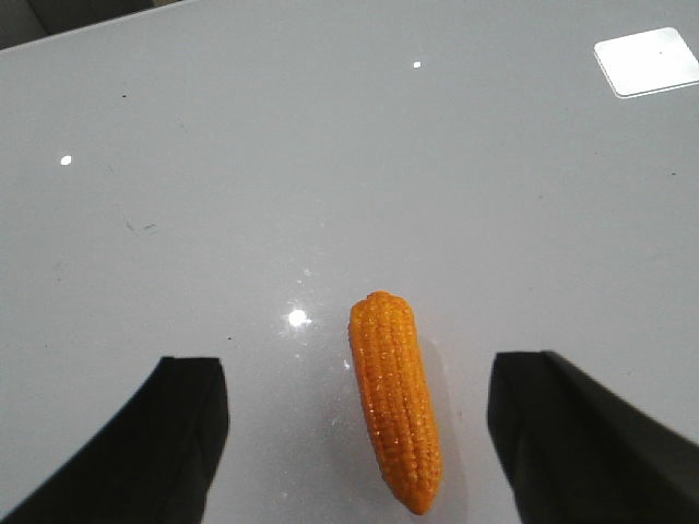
Question: how far away is the corn at (x=395, y=399) from the camera in this shot
Reply in plain English.
Answer: From the viewpoint of this photo, the corn at (x=395, y=399) is 12.6 inches away.

Question: Of the spot at (x=78, y=431) and the spot at (x=641, y=418), which lies nearer to the camera? Reply in plain English.
Answer: Comparing how far the spot at (x=78, y=431) and the spot at (x=641, y=418) are from the camera, the nearer is the spot at (x=641, y=418).

Question: Along the viewing direction, how far away is the spot at (x=340, y=439)? Reply in plain English.
Answer: The image puts the spot at (x=340, y=439) at a depth of 14.1 inches.

Question: ok so the spot at (x=66, y=39) and the spot at (x=405, y=204), which one is further away from the camera in this shot
Reply in plain English.
Answer: Depth comparison of the spot at (x=66, y=39) and the spot at (x=405, y=204): the farther is the spot at (x=66, y=39).

Question: How much distance separates the camera from the spot at (x=99, y=137)? Reply in plain English.
Answer: The distance from the camera to the spot at (x=99, y=137) comes out to 23.9 inches.

Question: How far are the corn at (x=395, y=399) and the spot at (x=405, y=204) from each other? Reply in plain English.
Answer: Going straight from the corn at (x=395, y=399) to the spot at (x=405, y=204) covers 7.4 inches.

